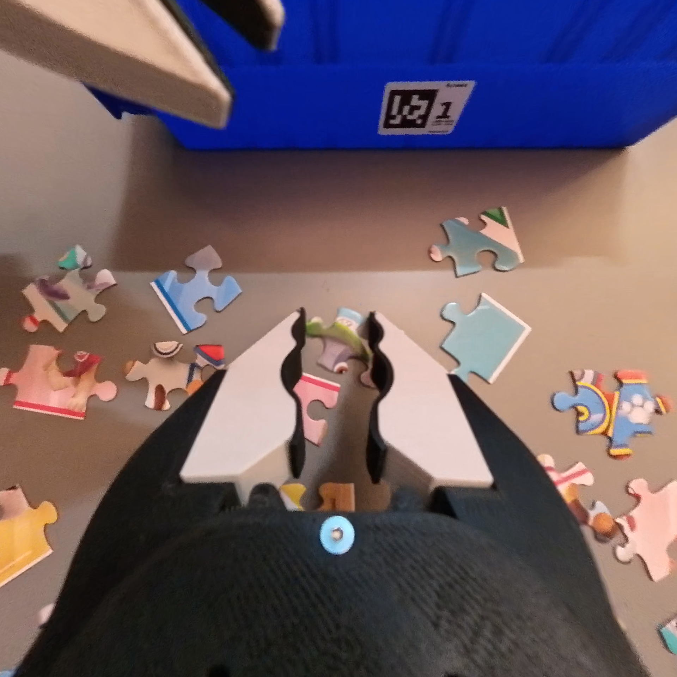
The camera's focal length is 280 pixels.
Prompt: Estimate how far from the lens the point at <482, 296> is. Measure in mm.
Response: Approx. 158 mm

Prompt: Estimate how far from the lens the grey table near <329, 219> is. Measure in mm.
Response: Approx. 164 mm

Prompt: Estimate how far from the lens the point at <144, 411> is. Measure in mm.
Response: Approx. 150 mm

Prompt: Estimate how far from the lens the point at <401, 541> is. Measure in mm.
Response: Approx. 49 mm

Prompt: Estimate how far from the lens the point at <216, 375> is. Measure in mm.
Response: Approx. 91 mm

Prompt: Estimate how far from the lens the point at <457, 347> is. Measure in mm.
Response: Approx. 155 mm

